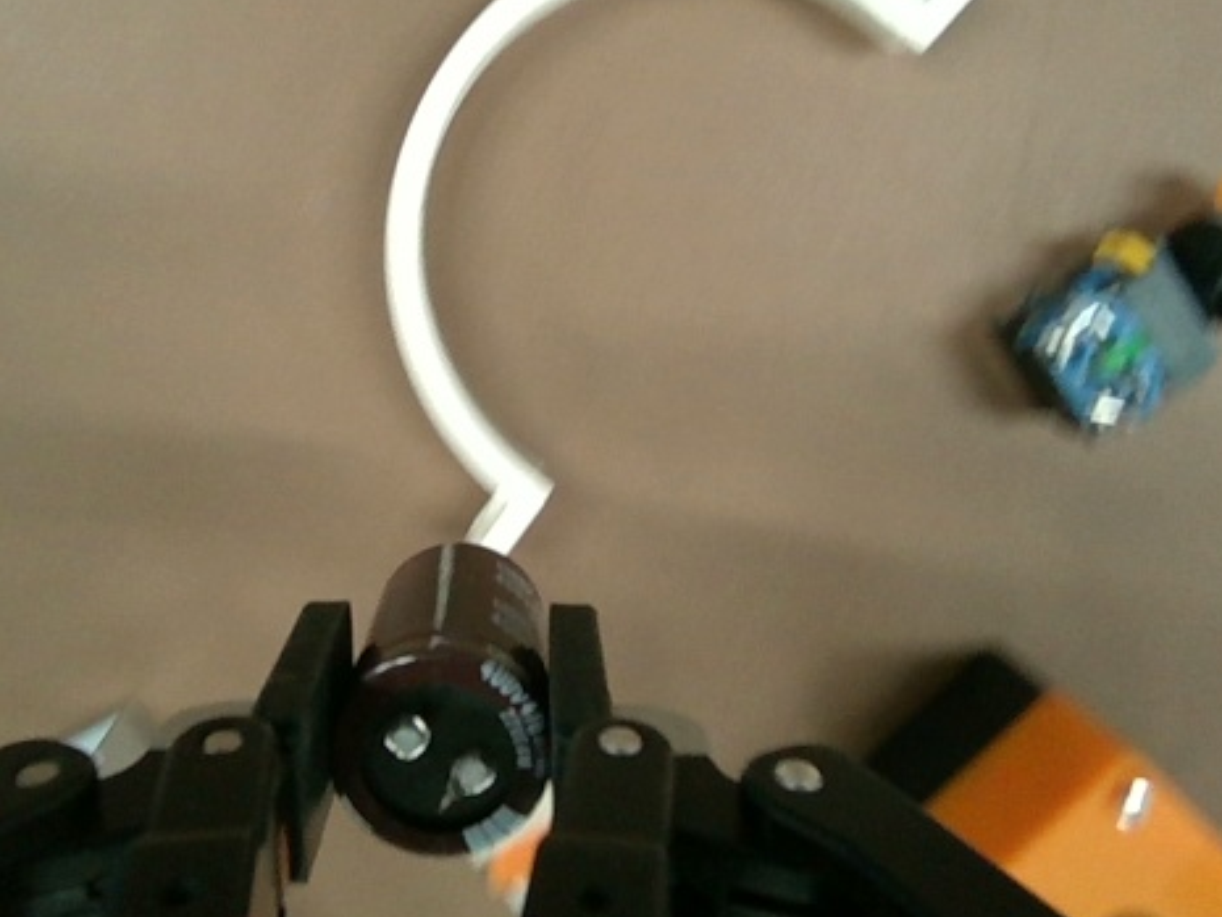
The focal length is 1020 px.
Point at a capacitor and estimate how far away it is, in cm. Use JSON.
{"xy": [463, 637], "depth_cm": 13.8}
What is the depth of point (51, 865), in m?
0.104
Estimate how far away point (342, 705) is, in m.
0.138
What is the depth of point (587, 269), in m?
0.274
